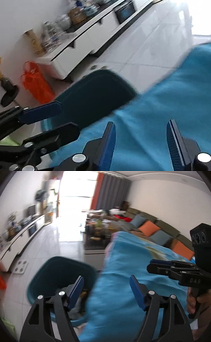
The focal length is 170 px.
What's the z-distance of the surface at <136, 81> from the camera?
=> approx. 1.30 m
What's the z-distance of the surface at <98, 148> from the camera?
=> approx. 0.09 m
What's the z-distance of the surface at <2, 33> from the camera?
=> approx. 1.27 m
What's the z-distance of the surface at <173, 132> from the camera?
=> approx. 0.09 m
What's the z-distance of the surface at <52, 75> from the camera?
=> approx. 1.52 m
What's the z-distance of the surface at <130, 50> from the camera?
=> approx. 1.65 m
